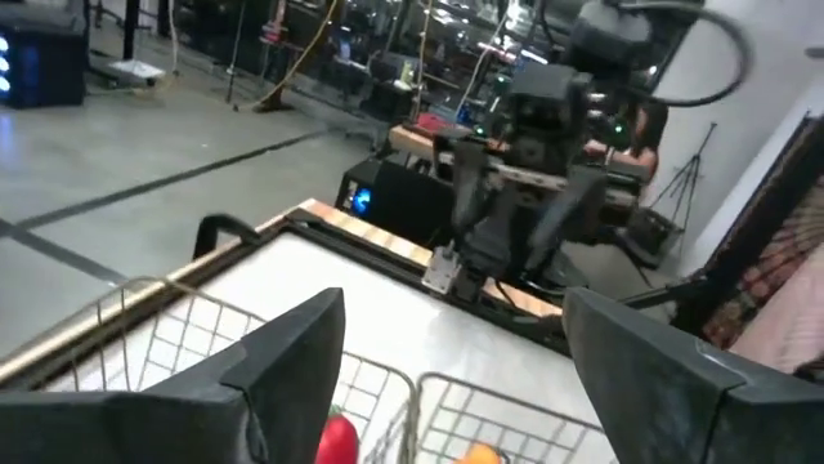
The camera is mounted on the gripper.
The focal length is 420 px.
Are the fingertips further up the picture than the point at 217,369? Yes.
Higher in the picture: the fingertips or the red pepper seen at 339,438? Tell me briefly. In the picture, the fingertips appear higher than the red pepper seen at 339,438.
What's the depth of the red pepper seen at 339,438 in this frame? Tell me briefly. Somewhere near 14.1 in.
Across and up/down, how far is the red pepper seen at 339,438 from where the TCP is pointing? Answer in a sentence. You'd go 3.0 in left and 9.1 in down.
